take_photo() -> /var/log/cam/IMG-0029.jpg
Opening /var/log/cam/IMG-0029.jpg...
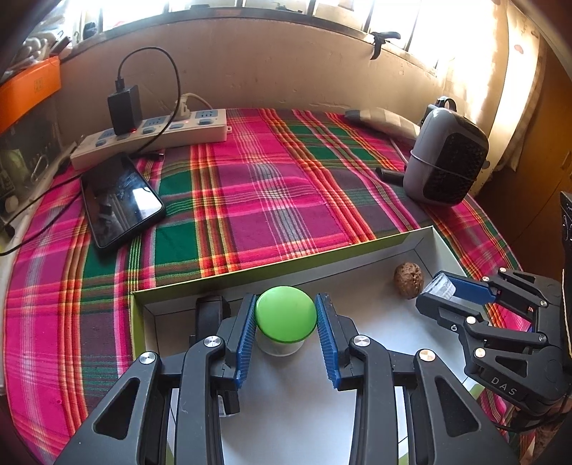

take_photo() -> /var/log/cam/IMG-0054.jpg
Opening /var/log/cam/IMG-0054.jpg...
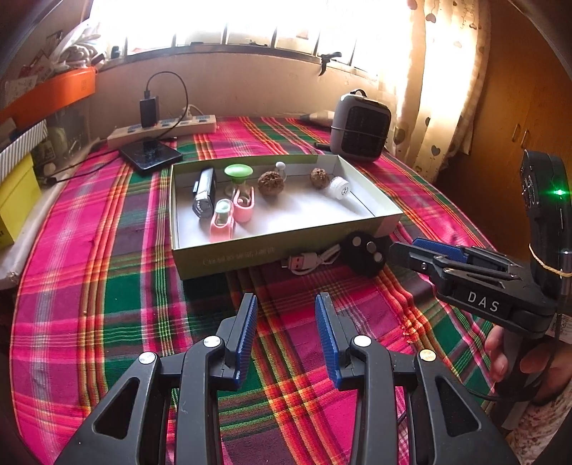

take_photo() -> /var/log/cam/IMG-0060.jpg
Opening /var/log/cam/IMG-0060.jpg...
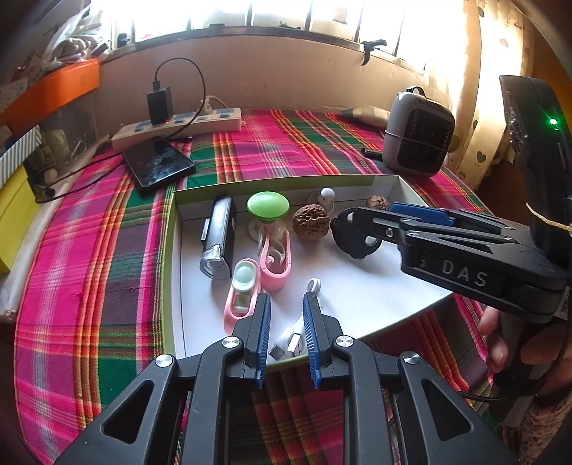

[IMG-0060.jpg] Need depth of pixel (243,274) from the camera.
13.6 centimetres.

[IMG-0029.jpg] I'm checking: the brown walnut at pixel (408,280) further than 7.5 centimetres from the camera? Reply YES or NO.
YES.

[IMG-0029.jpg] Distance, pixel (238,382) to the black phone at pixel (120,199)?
20.4 centimetres.

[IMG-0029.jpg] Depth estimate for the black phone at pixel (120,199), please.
17.1 centimetres.

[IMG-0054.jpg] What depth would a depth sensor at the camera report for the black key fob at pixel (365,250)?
20.3 centimetres.

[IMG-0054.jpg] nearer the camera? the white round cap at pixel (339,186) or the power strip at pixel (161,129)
The white round cap.

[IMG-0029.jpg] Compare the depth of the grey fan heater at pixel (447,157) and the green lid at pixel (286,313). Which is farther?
The grey fan heater.

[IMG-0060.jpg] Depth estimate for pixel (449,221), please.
13.2 centimetres.

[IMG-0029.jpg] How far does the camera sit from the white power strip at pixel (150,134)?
22.7 centimetres.

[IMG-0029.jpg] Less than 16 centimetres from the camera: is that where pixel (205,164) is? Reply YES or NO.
NO.

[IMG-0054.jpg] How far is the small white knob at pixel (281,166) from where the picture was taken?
26.7 centimetres.

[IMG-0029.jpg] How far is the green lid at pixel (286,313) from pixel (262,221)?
10.0 centimetres.

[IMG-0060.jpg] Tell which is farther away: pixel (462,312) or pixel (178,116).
Pixel (178,116).

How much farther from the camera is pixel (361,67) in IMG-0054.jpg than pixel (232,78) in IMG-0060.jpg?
16.1 centimetres.

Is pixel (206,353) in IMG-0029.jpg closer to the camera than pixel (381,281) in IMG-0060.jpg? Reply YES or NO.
YES.

